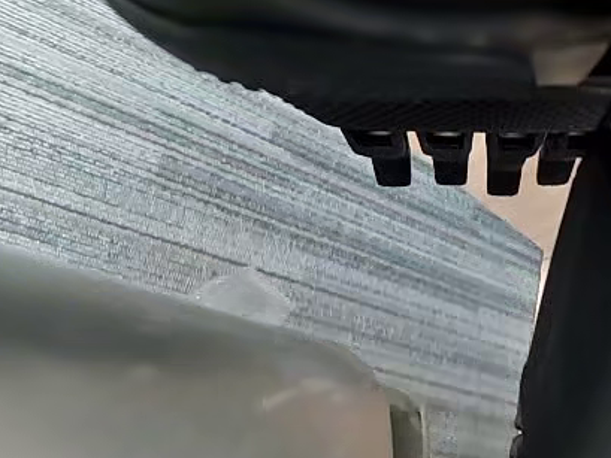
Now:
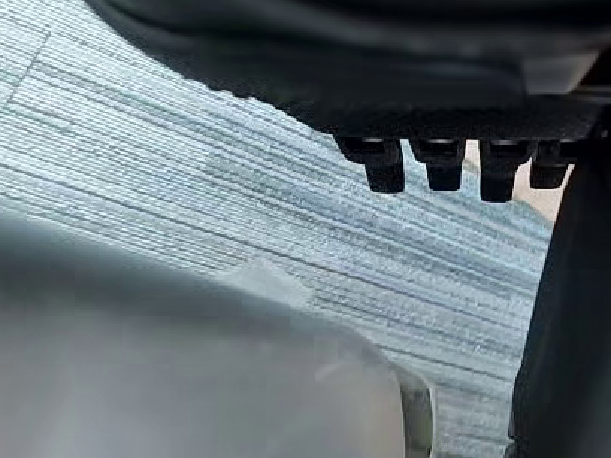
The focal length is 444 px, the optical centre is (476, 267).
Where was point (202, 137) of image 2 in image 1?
[153, 137]
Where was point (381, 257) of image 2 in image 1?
[346, 267]
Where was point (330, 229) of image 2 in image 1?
[293, 237]
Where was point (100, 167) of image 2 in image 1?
[39, 167]
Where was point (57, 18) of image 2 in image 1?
out of view
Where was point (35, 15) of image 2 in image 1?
out of view
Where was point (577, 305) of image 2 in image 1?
on the gripper
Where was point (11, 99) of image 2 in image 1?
out of view
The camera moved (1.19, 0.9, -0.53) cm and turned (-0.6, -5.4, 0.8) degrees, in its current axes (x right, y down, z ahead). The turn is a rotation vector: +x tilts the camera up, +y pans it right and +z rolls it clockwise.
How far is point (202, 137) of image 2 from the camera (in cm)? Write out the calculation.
Match in image 1: (153, 137)
Lens distortion: small
With the camera's turn undone = (153, 137) rotated by (0.6, 5.4, -0.8) degrees = (211, 144)
Parallax in x = 211 - 202 = 9 px, too small to triangulate
Depth ≈ 47.4 cm
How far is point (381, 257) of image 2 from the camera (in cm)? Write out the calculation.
Match in image 1: (346, 267)
Lens distortion: small
With the camera's turn undone = (346, 267) rotated by (0.6, 5.4, -0.8) degrees = (390, 264)
Parallax in x = 390 - 381 = 9 px, too small to triangulate
Depth ≈ 53.8 cm
